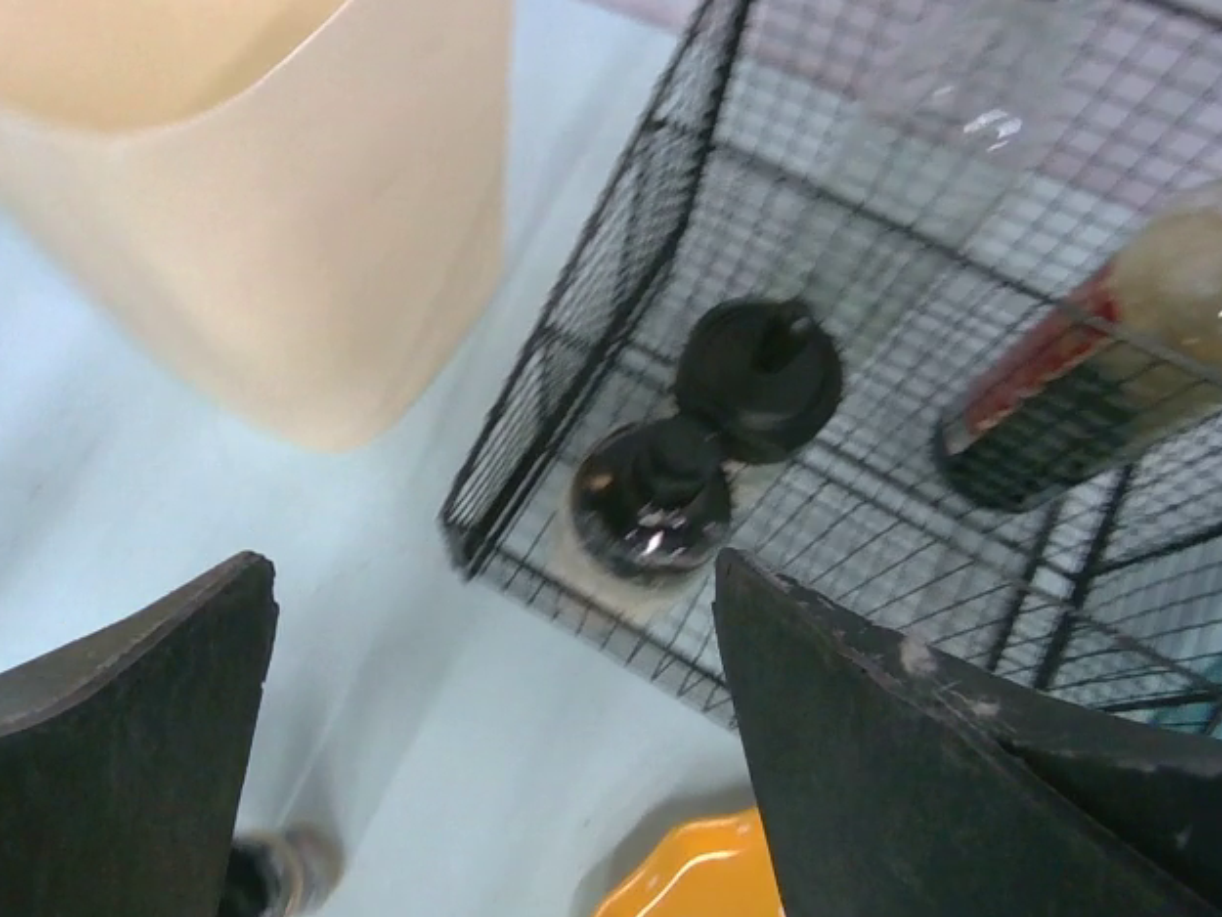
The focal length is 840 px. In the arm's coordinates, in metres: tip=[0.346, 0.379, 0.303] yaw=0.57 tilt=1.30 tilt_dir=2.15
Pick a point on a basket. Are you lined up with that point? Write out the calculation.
Basket: pixel (1119, 595)
Where the gripper would land if lowered vertically: (532, 742)
Error right in the image ≈ 0.273 m
Error up in the image ≈ 0.058 m
Image right, in the arm's axes = (cos(yaw), sin(yaw)) = (cos(0.57), sin(0.57)) = (0.842, 0.540)
Image up, in the arm's axes = (-sin(yaw), cos(yaw)) = (-0.540, 0.842)
Move = error right × image right + error up × image up = 0.273 × (0.842, 0.540) + 0.058 × (-0.540, 0.842) = (0.199, 0.196) m
Goal = tip + move = (0.346, 0.379) + (0.199, 0.196) = (0.545, 0.575) m
Distance to move = √(0.199² + 0.196²) = 0.279 m
Lined up (within 0.02 m)? 0.279 ≥ 0.02, so no
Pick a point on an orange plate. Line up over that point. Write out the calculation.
Orange plate: pixel (698, 894)
Where the gripper would land if lowered vertically: (532, 742)
Error right in the image ≈ 0.073 m
Error up in the image ≈ -0.066 m
Image right, in the arm's axes = (cos(yaw), sin(yaw)) = (cos(0.57), sin(0.57)) = (0.842, 0.540)
Image up, in the arm's axes = (-sin(yaw), cos(yaw)) = (-0.540, 0.842)
Move = error right × image right + error up × image up = 0.073 × (0.842, 0.540) + (-0.066) × (-0.540, 0.842) = (0.097, -0.016) m
Goal = tip + move = (0.346, 0.379) + (0.097, -0.016) = (0.443, 0.363) m
Distance to move = √(0.097² + (-0.016)²) = 0.098 m
Lined up before the move (within 0.02 m)? 0.098 ≥ 0.02, so no
